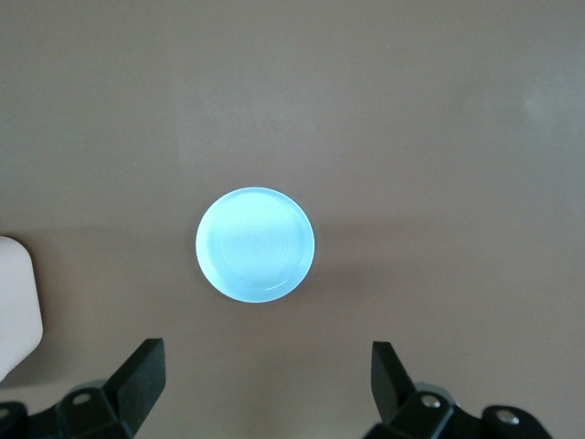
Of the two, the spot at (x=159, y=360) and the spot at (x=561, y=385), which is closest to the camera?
Measured from the camera, the closer of the spot at (x=159, y=360) and the spot at (x=561, y=385) is the spot at (x=159, y=360).
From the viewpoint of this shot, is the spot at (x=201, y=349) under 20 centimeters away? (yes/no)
no
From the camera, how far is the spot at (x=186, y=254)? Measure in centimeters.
The spot at (x=186, y=254) sits 56.8 centimeters from the camera.
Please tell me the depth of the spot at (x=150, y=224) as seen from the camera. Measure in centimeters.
The spot at (x=150, y=224) has a depth from the camera of 55.8 centimeters.
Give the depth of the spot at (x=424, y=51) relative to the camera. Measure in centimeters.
The spot at (x=424, y=51) has a depth from the camera of 54.5 centimeters.
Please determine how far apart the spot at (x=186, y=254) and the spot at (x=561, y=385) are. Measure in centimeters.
Between the spot at (x=186, y=254) and the spot at (x=561, y=385), the distance is 71.3 centimeters.
